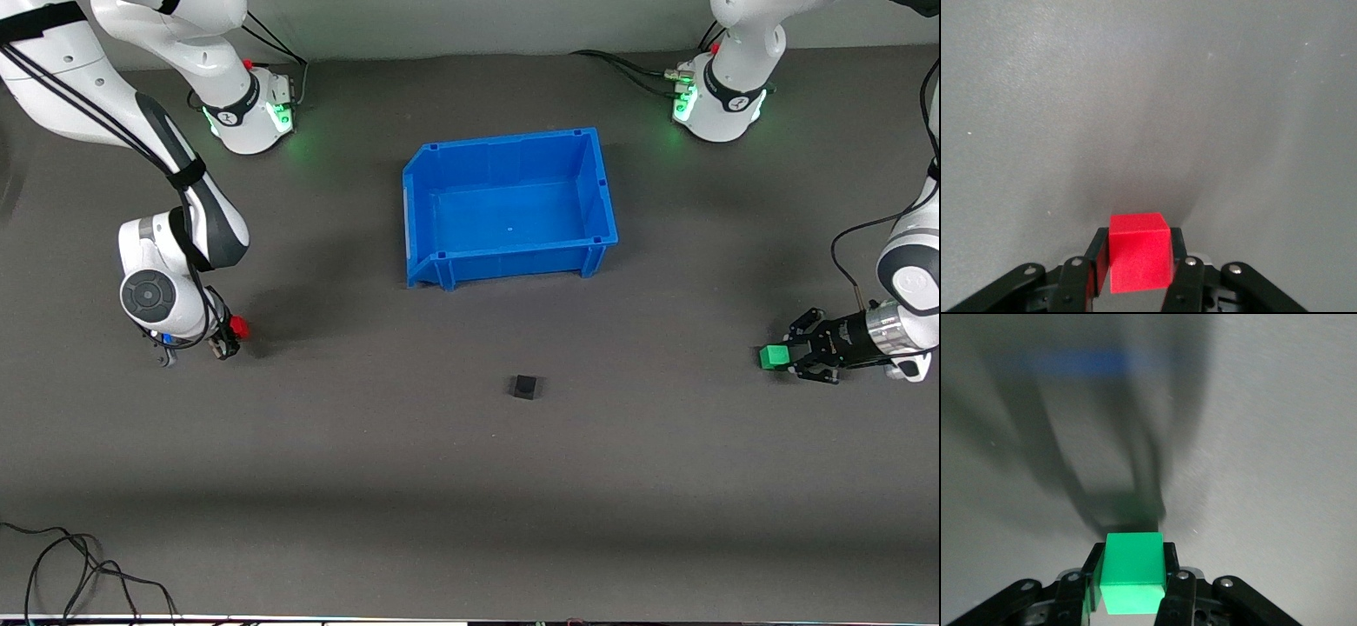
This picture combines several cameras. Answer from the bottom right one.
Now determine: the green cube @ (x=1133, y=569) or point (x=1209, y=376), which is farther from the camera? I'd go with the green cube @ (x=1133, y=569).
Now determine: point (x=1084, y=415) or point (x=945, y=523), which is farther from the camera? I'd go with point (x=945, y=523).
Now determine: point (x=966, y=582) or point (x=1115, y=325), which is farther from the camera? I'd go with point (x=966, y=582).
